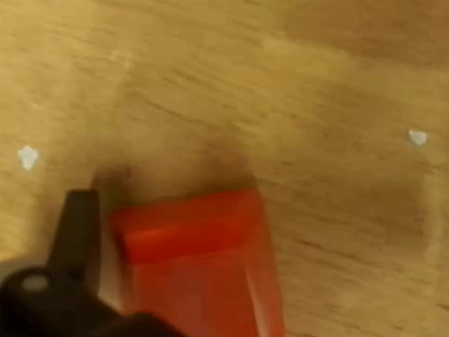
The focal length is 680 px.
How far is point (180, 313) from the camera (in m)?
0.14
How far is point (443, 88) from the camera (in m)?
0.16
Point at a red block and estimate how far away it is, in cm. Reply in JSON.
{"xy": [205, 284], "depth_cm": 14.2}
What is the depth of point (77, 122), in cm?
16.9
